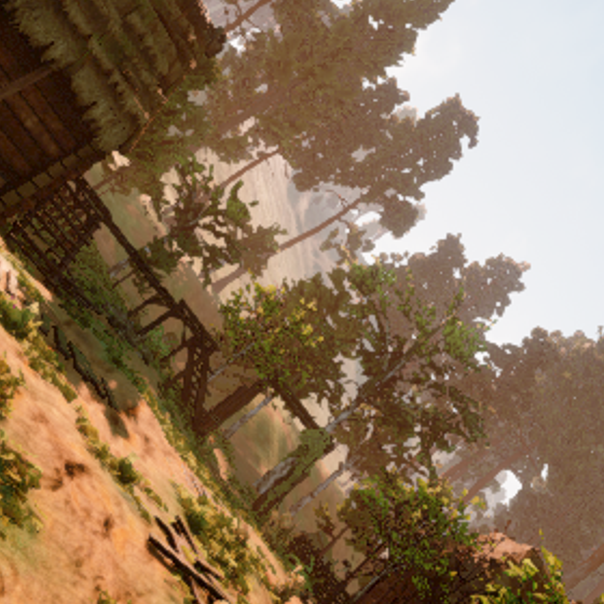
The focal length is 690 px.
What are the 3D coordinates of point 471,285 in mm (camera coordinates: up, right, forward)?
(1975, 18765, 73721)

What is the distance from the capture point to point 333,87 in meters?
56.2

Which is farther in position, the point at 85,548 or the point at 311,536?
the point at 311,536

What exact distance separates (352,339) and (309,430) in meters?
18.1

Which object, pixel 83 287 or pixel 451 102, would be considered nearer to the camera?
pixel 83 287

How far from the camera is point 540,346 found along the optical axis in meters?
64.4

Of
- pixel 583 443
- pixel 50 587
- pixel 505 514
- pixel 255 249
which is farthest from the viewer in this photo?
pixel 505 514

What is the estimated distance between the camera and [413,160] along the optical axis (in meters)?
63.1

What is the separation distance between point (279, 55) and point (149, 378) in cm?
4023

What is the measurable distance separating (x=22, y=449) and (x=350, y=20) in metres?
55.4

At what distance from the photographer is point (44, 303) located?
15857 millimetres

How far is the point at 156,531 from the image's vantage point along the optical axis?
401 inches

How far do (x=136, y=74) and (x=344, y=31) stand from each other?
1620 inches

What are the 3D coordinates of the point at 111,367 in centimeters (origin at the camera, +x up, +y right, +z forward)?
(-133, -405, 1632)

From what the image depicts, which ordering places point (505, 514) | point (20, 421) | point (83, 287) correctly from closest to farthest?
1. point (20, 421)
2. point (83, 287)
3. point (505, 514)

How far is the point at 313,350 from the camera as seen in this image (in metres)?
37.9

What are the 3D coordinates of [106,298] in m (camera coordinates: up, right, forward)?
(0.27, -5.96, 23.18)

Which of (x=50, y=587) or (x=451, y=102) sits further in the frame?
(x=451, y=102)

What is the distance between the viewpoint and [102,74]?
1637cm

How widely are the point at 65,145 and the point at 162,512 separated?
9.08m

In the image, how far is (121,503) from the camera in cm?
970

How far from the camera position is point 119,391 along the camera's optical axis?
1531 centimetres

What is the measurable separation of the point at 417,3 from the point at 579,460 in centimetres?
4488
